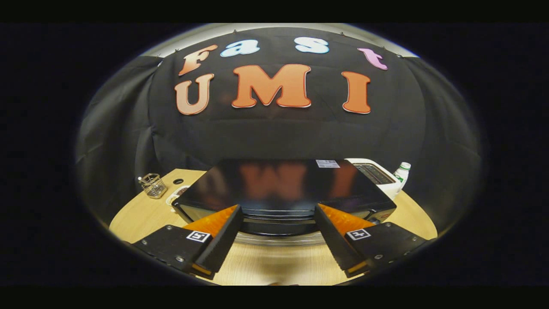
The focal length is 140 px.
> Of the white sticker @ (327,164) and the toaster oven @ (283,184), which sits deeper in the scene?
the white sticker
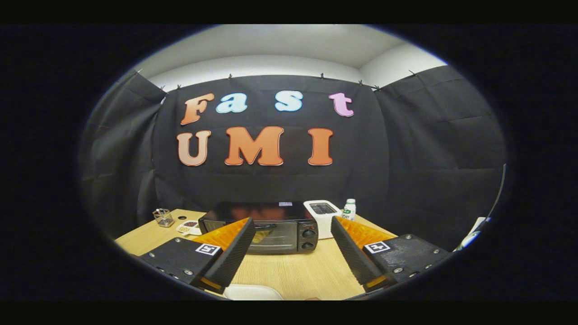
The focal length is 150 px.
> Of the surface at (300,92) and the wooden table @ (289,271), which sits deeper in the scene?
the surface at (300,92)
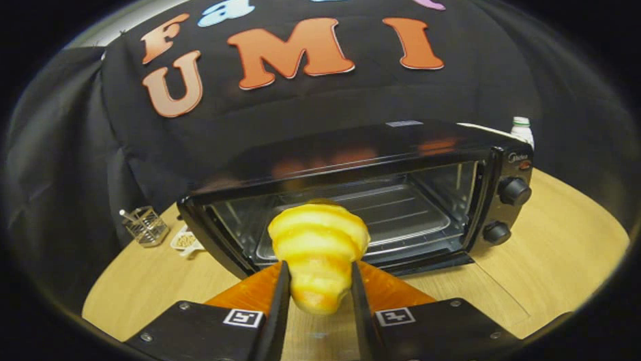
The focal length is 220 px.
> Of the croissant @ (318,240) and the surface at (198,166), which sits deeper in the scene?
the surface at (198,166)
